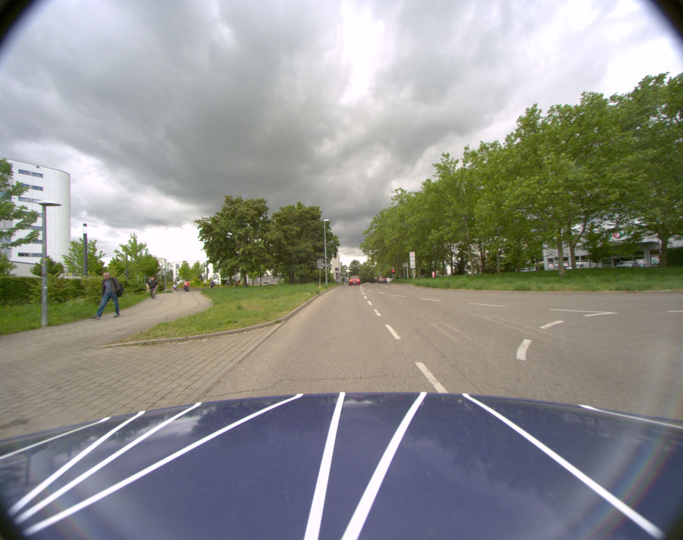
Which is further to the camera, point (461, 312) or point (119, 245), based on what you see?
point (119, 245)

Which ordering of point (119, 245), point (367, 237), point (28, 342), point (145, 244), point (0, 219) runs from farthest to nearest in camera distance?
point (367, 237)
point (145, 244)
point (119, 245)
point (0, 219)
point (28, 342)

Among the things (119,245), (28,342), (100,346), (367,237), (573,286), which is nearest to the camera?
(100,346)

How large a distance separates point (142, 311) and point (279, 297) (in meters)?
6.69

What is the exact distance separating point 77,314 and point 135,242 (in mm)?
21182

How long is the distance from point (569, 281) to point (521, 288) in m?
6.94

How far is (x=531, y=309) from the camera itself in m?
9.56

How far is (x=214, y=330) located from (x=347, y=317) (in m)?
4.34

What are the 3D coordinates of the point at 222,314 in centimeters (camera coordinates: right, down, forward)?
(-477, 167, 953)

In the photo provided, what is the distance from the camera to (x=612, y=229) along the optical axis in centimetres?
3356

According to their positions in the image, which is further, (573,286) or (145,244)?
(145,244)

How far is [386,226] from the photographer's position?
129 feet

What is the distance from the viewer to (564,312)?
8929 millimetres

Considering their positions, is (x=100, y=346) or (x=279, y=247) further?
(x=279, y=247)

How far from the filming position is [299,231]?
92.9 feet

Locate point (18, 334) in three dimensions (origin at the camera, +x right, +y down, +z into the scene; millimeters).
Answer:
(-9518, 1802, 7043)

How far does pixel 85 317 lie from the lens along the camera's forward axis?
937cm

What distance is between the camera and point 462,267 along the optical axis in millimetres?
59732

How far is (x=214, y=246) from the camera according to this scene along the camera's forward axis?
23706 millimetres

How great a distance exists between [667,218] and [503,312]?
17076mm

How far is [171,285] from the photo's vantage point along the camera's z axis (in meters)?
35.1

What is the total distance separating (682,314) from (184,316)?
17699mm

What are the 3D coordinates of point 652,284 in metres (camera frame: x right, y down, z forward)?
(18.01, 0.69, 13.97)
